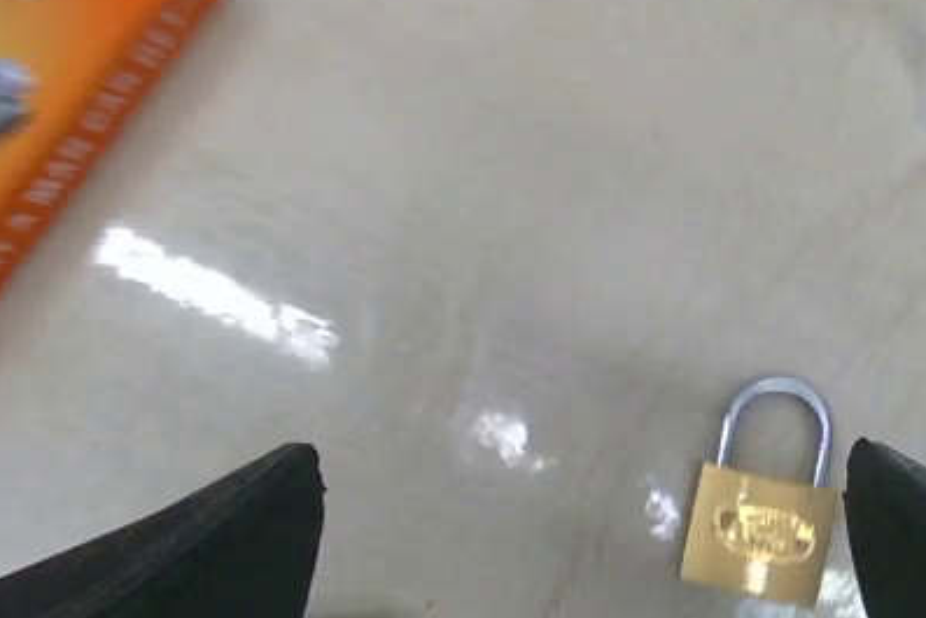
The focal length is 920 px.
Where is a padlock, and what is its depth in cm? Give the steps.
Position in the image: (761, 530)
Endpoints: (745, 594), (795, 378)
Span in pixels = sqrt((795 - 745)^2 + (594 - 378)^2) = 222 px
Actual span: about 5.9 cm
Depth = focal length * actual span / span in pixels = 920 * 5.9 / 222 = 24.5 cm
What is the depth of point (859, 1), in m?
0.261
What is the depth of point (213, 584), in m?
0.107
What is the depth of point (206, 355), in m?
0.249
